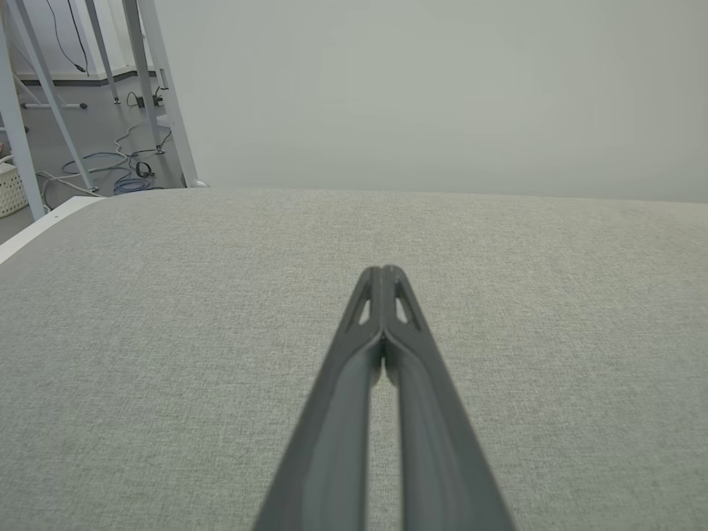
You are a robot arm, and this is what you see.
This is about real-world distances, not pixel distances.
From pixel x=75, y=496 to pixel x=335, y=29 it is 628 mm.
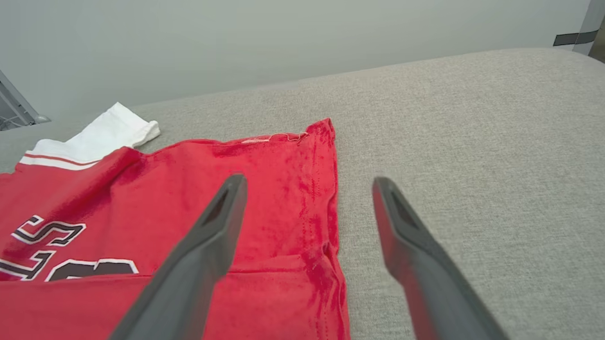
From pixel x=71, y=146 to pixel x=139, y=49 it is 337 mm.
